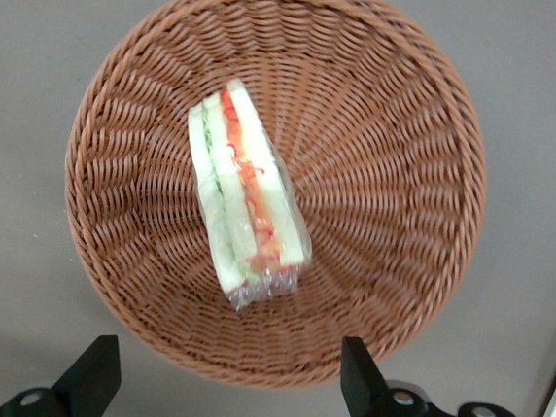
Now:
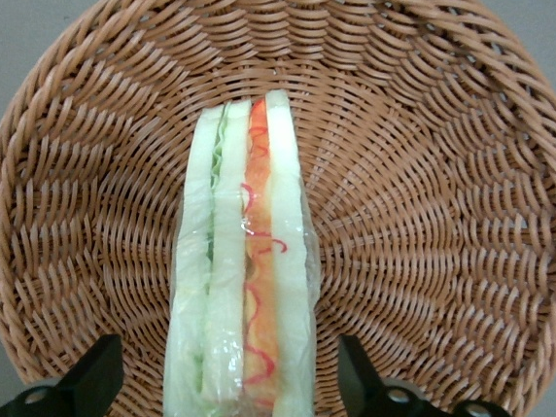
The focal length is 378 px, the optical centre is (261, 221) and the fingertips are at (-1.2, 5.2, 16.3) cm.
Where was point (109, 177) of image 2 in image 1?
[140, 177]
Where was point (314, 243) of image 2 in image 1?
[281, 164]
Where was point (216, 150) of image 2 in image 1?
[205, 130]
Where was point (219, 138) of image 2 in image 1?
[205, 123]
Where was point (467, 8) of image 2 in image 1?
[372, 1]
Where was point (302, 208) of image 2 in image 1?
[269, 146]
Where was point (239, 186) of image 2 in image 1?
[226, 145]
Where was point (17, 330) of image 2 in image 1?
[115, 294]
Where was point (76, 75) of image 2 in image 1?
[102, 112]
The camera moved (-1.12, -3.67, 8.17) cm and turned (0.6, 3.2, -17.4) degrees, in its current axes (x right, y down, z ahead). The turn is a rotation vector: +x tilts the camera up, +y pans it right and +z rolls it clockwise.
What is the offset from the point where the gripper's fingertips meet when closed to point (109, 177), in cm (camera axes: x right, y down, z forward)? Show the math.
Same point in image 1: (140, 177)
Lens distortion: small
Without the rotation = (140, 177) rotated by (-0.6, -3.2, 17.4) degrees = (135, 142)
Shift in y = 142 - 177 = -35 px
Pixels from centre = 142 - 221 = -79 px
Depth = (focal length * move down - pixels from centre * move ahead) / shift = (378 * (-3.67) - (-79) * 8.17) / (-35) = (-1387.26 - (-645.43)) / (-35) = -741.83 / (-35) = 21.2 cm
Right of the camera = (x - centre x) * depth / focal length = (109 - 261) * 21.2 / 378 = -8.5 cm
Down from the camera = (y - centre y) * depth / focal length = (177 - 221) * 21.2 / 378 = -2.5 cm
From the fingertips = (right, down, depth) - fingertips = (-8.5, -2.5, 21.2) - (-1.2, 5.2, 16.3) = (-7.3, -7.7, 4.9) cm
Between the fingers? no
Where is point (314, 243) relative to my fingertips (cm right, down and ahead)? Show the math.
Same point in image 1: (281, 164)
Lens distortion: small
Without the rotation = (281, 164) rotated by (-0.6, -3.2, 17.4) degrees = (276, 174)
Shift in y = 174 - 243 = -69 px
Pixels from centre = 174 - 221 = -47 px
Depth = (focal length * move down - pixels from centre * move ahead) / shift = (378 * (-3.67) - (-47) * 8.17) / (-69) = (-1387.26 - (-383.99)) / (-69) = -1003.27 / (-69) = 14.5 cm
Right of the camera = (x - centre x) * depth / focal length = (314 - 261) * 14.5 / 378 = 2.0 cm
Down from the camera = (y - centre y) * depth / focal length = (243 - 221) * 14.5 / 378 = 0.8 cm
From the fingertips = (right, down, depth) - fingertips = (2.0, 0.8, 14.5) - (-1.2, 5.2, 16.3) = (3.2, -4.4, -1.8) cm
Between the fingers? no
